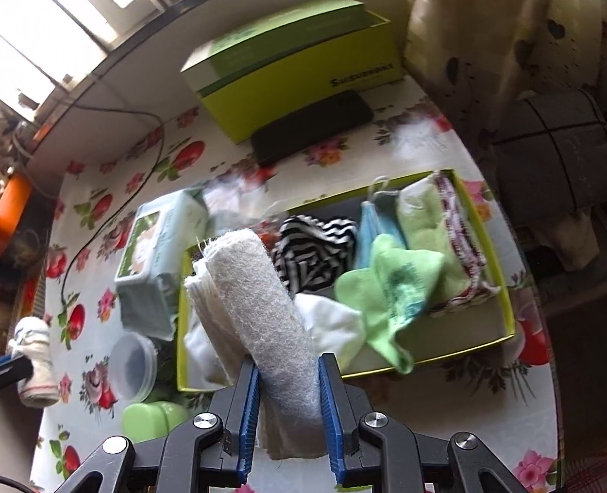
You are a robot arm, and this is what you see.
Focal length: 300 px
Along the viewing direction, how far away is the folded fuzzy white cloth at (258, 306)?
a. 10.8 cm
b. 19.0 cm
a
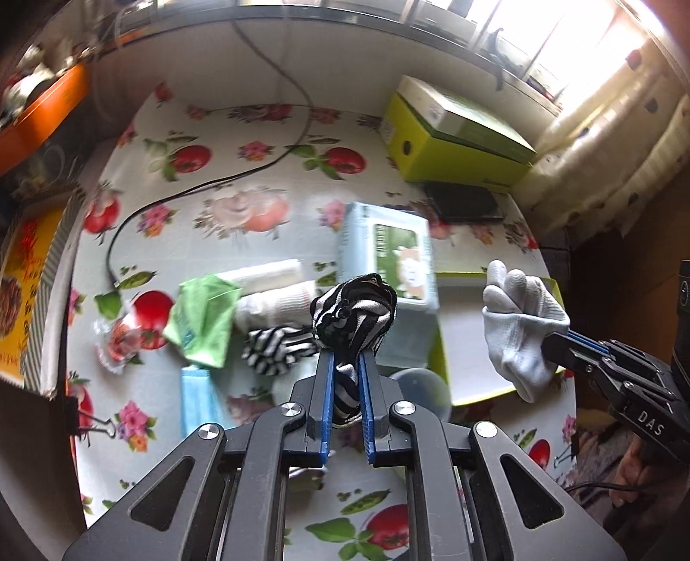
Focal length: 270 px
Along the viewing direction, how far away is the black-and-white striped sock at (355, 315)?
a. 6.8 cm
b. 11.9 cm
b
